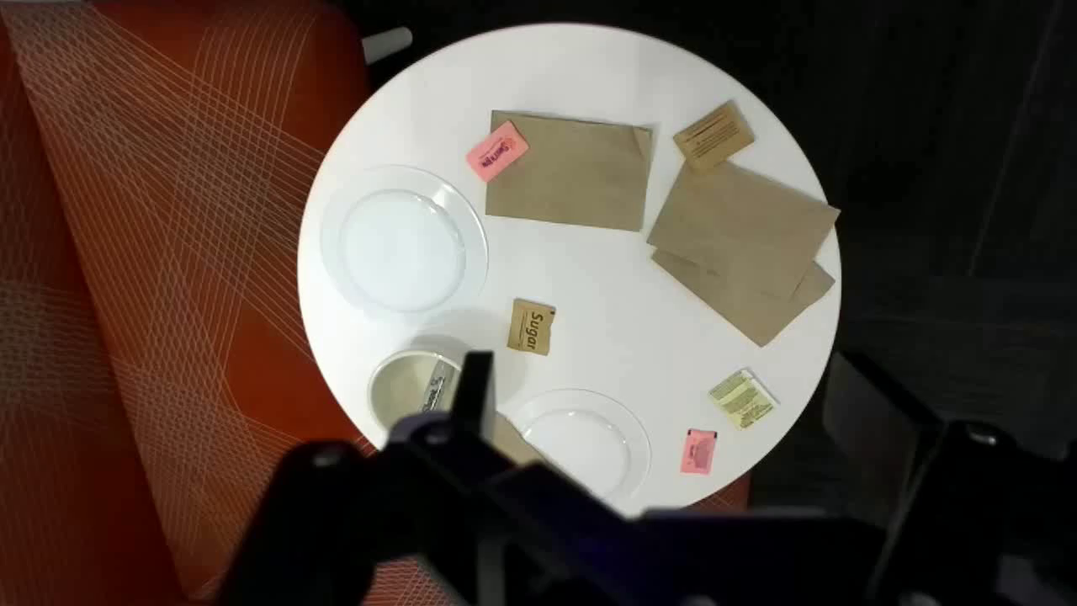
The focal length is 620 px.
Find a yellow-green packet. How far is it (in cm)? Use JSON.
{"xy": [742, 398], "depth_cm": 72.4}
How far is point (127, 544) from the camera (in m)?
1.106
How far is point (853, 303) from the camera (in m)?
1.440
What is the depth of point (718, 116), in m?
0.602
